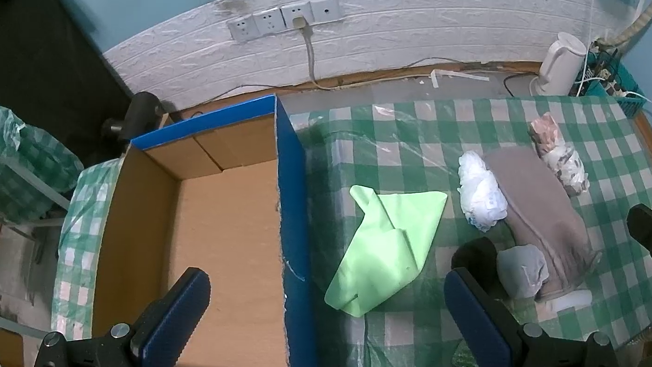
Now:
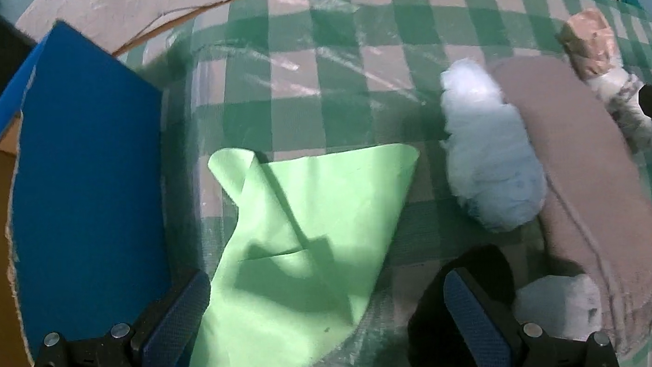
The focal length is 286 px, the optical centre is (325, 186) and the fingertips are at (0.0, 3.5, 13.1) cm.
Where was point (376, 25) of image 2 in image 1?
[428, 132]
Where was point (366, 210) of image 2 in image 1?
[423, 220]
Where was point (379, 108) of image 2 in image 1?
[429, 175]
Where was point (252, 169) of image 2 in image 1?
[372, 196]
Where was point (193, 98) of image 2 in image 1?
[334, 158]
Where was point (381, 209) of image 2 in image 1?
[430, 220]
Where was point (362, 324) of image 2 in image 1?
[421, 275]
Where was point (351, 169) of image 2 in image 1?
[416, 201]
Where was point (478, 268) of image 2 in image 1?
[477, 249]
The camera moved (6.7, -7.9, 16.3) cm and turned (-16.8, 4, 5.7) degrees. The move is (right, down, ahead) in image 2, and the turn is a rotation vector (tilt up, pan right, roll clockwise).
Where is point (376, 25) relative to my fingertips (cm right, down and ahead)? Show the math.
Match in image 1: (428, 132)
Lens distortion: too large to triangulate
Estimated depth ~ 17.3 cm
Right of the camera ~ 3.5 cm
Down from the camera ~ -11.1 cm
Offset = (right, down, depth) - fingertips = (3.5, -11.1, 17.3) - (0.0, 3.5, 13.1) = (3.5, -14.6, 4.2) cm
Between the fingers? no
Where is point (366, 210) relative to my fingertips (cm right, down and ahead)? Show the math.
Match in image 1: (423, 220)
Lens distortion: small
With the camera's turn undone = (423, 220) rotated by (16.8, -4, -5.7) degrees = (401, 127)
Shift in y = 127 - 210 = -83 px
Pixels from centre = 127 - 186 = -59 px
Depth = (focal length * move down - pixels from centre * move ahead) / shift = (286 * (-7.9) - (-59) * 16.3) / (-83) = (-2259.4 - (-961.7)) / (-83) = -1297.7 / (-83) = 15.6 cm
Right of the camera = (x - centre x) * depth / focal length = (366 - 325) * 15.6 / 286 = 2.2 cm
Down from the camera = (y - centre y) * depth / focal length = (210 - 186) * 15.6 / 286 = 1.3 cm
Offset = (right, down, depth) - fingertips = (2.2, 1.3, 15.6) - (0.0, 3.5, 13.1) = (2.2, -2.2, 2.5) cm
Between the fingers? no
